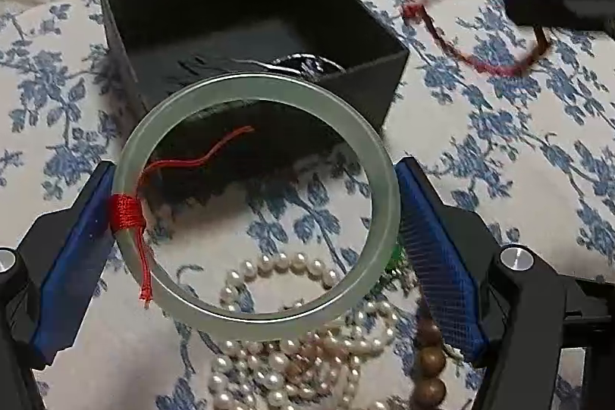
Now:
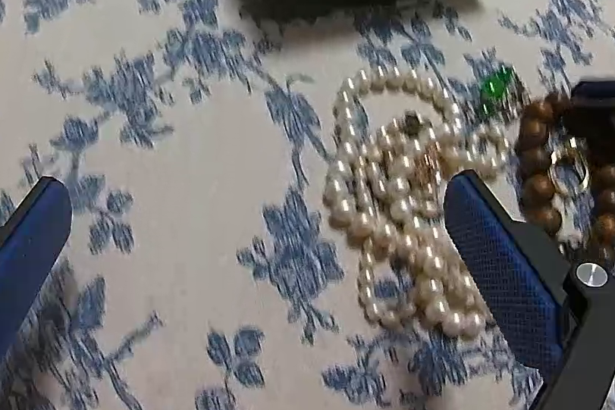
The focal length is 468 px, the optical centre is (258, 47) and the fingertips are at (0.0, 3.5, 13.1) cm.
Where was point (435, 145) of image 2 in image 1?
[313, 337]
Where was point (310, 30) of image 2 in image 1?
[202, 212]
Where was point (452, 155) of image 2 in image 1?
[331, 343]
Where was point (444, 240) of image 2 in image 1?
out of view
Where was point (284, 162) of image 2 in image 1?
[173, 354]
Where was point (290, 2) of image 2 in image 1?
[182, 181]
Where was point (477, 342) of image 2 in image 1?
out of view
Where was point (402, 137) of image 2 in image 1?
[283, 328]
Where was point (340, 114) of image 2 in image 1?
[225, 307]
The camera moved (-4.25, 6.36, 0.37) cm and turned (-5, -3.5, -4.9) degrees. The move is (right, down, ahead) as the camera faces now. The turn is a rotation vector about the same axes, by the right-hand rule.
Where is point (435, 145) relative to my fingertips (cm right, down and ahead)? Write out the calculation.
Same point in image 1: (313, 337)
Lens distortion: too large to triangulate
Depth: about 15.7 cm
Right of the camera: about 6.4 cm
Down from the camera: about 3.5 cm
From the fingertips = (right, down, depth) - fingertips = (6.4, 3.5, 15.7) - (0.0, 3.5, 13.1) = (6.4, 0.0, 2.6) cm
Would closing now pinch that exact spot? no
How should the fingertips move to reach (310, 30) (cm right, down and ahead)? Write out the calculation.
Same point in image 1: (202, 212)
Lens distortion: small
Corrected for the turn = (202, 212) rotated by (5, 3.5, 4.9) degrees = (220, 163)
Disparity in y = 163 - 30 = 133 px
Pixels from centre = 163 - 47 = 116 px
Depth = (focal length * move down - pixels from centre * move ahead) / disparity = (468 * 6.36 - 116 * 0.37) / 133 = (2976.48 - 42.92) / 133 = 2933.56 / 133 = 22.1 cm
Right of the camera = (x - centre x) * depth / focal length = (310 - 258) * 22.1 / 468 = 2.5 cm
Down from the camera = (y - centre y) * depth / focal length = (30 - 47) * 22.1 / 468 = -0.8 cm
From the fingertips = (right, down, depth) - fingertips = (2.5, -0.8, 22.1) - (0.0, 3.5, 13.1) = (2.5, -4.3, 9.0) cm
Would closing now pinch that exact spot? no
